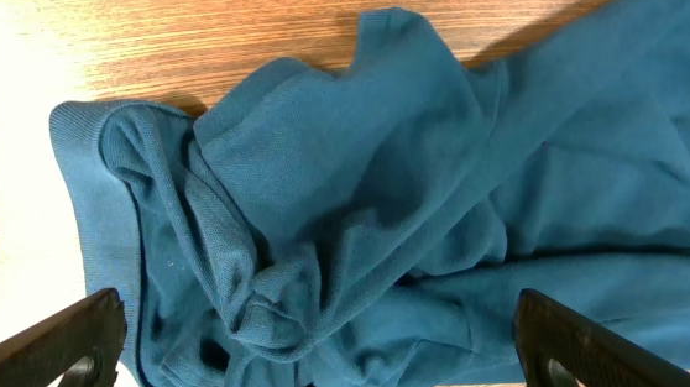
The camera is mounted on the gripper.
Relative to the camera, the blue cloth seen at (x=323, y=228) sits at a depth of 20.6 cm.
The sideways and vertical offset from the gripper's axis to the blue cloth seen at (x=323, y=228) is 0.1 cm right and 4.7 cm down.
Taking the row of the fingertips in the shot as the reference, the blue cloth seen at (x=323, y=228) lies above it.
